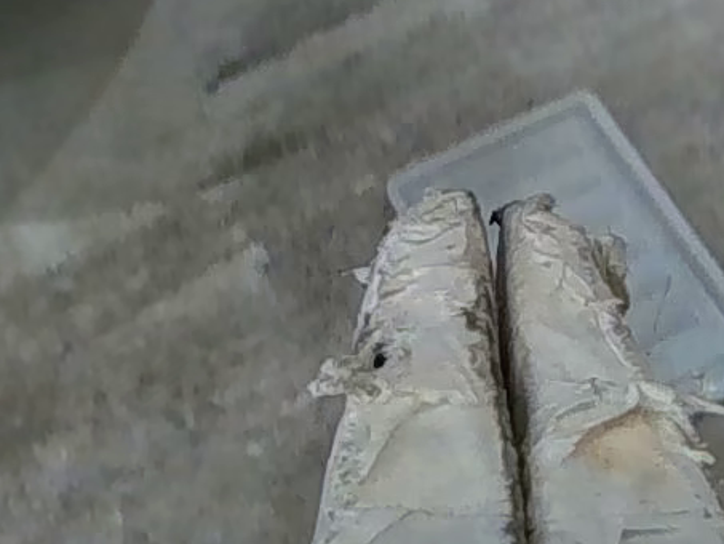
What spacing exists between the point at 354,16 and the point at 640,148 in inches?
11.06

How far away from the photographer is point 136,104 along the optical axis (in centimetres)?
90.4

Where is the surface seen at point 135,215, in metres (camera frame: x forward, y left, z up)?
(0.850, 0.188, 0.046)

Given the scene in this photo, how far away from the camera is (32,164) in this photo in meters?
0.890

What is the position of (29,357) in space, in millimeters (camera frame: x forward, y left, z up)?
(802, 259, -67)

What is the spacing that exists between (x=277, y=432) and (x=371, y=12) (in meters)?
0.392

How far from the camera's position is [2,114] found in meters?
0.920

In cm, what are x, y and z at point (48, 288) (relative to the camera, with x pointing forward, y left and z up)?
(82.9, 25.2, -1.4)

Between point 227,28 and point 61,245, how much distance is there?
247 millimetres

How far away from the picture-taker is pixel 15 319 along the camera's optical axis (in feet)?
2.693

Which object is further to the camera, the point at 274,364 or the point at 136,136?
the point at 136,136

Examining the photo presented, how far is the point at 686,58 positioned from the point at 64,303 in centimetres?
54.3

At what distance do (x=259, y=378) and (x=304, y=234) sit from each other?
0.408 feet

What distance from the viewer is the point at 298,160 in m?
0.850

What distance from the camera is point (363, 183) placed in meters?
0.830

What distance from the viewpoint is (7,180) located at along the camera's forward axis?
0.885 m

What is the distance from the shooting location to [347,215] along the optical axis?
819mm

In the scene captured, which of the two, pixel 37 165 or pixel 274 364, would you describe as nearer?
pixel 274 364

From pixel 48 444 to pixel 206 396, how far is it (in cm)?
12.3

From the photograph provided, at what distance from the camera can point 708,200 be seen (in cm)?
77.8
